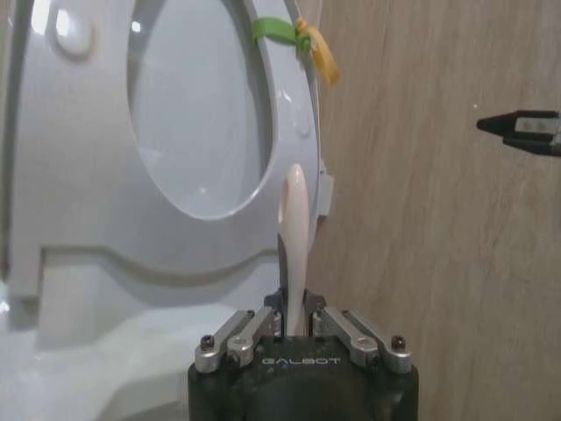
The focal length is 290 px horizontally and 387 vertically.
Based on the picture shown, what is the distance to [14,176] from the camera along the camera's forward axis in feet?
0.838

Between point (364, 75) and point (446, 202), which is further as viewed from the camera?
point (364, 75)

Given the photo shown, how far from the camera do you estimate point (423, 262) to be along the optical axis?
61.5cm

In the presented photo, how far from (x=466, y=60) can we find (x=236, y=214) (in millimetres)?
551

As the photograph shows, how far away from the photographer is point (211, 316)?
403mm

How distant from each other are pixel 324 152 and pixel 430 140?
0.318 m

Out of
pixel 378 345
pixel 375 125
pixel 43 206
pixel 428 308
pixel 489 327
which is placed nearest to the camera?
pixel 378 345

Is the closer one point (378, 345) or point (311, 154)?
point (378, 345)

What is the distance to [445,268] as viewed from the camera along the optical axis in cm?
58.1

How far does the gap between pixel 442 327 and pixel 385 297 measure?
0.131 meters

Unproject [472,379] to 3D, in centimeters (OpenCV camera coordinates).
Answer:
(36.0, 23.3, 52.8)

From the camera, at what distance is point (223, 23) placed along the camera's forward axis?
0.437 m

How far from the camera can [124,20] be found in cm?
30.4

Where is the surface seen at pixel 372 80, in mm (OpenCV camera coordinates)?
(245, -271, 756)

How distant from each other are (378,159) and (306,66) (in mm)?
328

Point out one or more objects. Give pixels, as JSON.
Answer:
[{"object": "handle", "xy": [294, 245]}]

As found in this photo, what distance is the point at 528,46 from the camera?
1.681 feet

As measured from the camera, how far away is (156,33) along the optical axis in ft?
1.240
